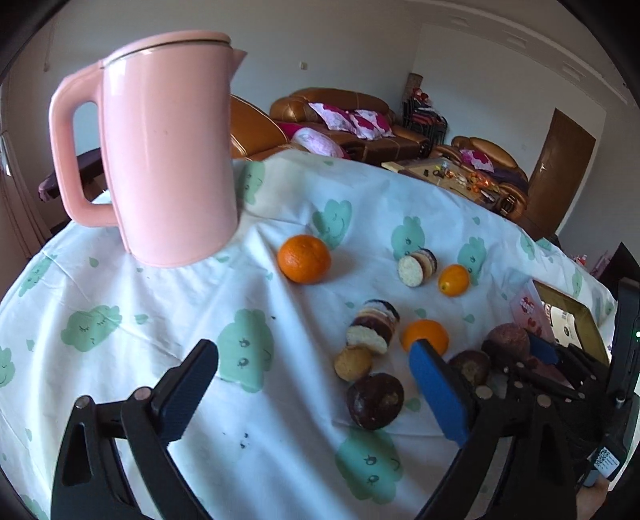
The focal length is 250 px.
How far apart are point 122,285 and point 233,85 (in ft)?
7.654

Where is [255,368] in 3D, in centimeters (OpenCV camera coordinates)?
(-3.8, 6.3, 15.1)

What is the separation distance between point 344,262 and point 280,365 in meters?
0.130

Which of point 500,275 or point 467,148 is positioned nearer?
point 500,275

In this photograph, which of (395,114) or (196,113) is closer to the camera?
(196,113)

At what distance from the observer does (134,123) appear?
11.9 cm

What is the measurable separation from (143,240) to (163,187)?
0.200ft

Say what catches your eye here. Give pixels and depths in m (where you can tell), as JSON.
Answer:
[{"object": "orange", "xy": [426, 333]}, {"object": "tall pink kettle", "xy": [168, 155], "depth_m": 0.151}, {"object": "passion fruit", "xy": [506, 343], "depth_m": 0.146}]

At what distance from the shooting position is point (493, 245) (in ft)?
0.849

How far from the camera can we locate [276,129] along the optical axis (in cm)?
96.6

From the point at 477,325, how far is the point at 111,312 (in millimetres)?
357

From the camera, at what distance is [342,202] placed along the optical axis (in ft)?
0.883

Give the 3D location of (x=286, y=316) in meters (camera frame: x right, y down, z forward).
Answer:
(-0.021, 0.033, 0.188)

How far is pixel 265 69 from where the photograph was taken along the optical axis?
1.716m

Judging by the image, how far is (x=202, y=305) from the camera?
0.187 metres

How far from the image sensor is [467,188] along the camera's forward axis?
5.039ft

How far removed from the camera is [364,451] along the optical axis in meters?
0.122

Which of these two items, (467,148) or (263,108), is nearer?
(263,108)
